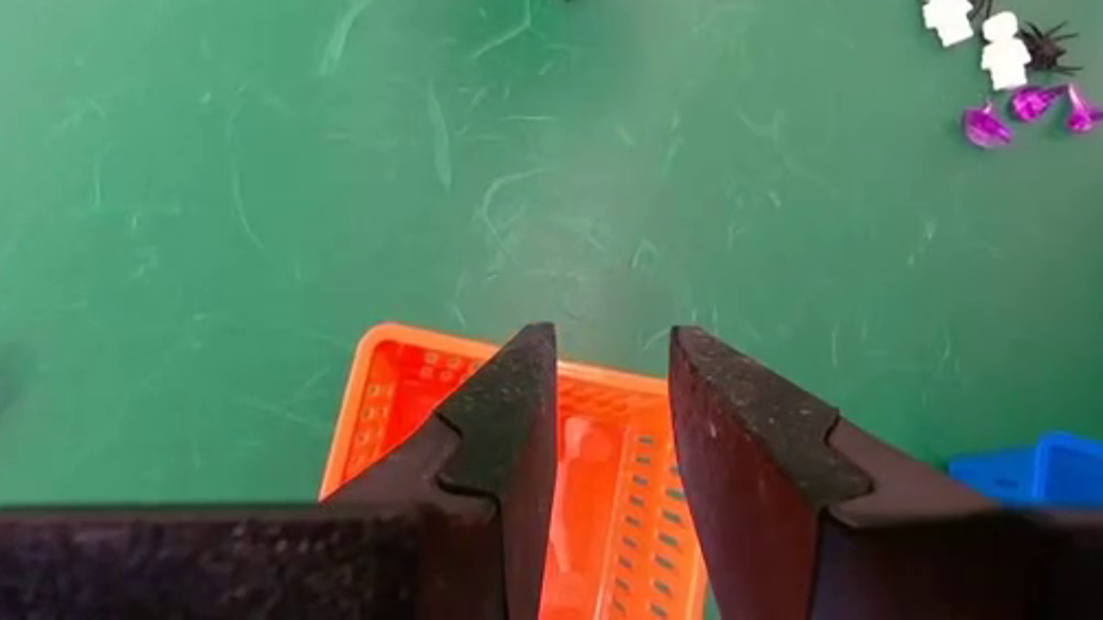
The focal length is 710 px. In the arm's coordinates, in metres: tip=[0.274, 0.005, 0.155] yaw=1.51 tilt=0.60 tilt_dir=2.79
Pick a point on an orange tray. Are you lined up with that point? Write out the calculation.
Orange tray: at (625, 572)
Where the gripper would land if it went straight down: (497, 378)
Gap right in the image ~ 0.044 m
Gap up in the image ~ -0.067 m
Image right, in the arm's axes = (cos(yaw), sin(yaw)) = (cos(1.51), sin(1.51)) = (0.061, 0.998)
Image up, in the arm's axes = (-sin(yaw), cos(yaw)) = (-0.998, 0.061)
Move = gap right * image right + gap up * image up = 0.044 * (0.061, 0.998) + (-0.067) * (-0.998, 0.061) = (0.070, 0.040) m
Target = tip + move = (0.274, 0.005) + (0.070, 0.040) = (0.344, 0.045) m
Length of the move = sqrt(0.070**2 + 0.040**2) = 0.081 m
Lined up (within 0.02 m)? 0.081 >= 0.02, so no
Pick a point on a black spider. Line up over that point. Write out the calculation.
Black spider: at (1044, 40)
Where the gripper would land if it went straight down: (497, 378)
Gap right in the image ~ 0.259 m
Gap up in the image ~ 0.156 m
Image right, in the arm's axes = (cos(yaw), sin(yaw)) = (cos(1.51), sin(1.51)) = (0.061, 0.998)
Image up, in the arm's axes = (-sin(yaw), cos(yaw)) = (-0.998, 0.061)
Move = gap right * image right + gap up * image up = 0.259 * (0.061, 0.998) + 0.156 * (-0.998, 0.061) = (-0.140, 0.268) m
Target = tip + move = (0.274, 0.005) + (-0.140, 0.268) = (0.134, 0.273) m
Length of the move = sqrt((-0.140)**2 + 0.268**2) = 0.302 m
Lined up before the move (within 0.02 m)? 0.302 >= 0.02, so no
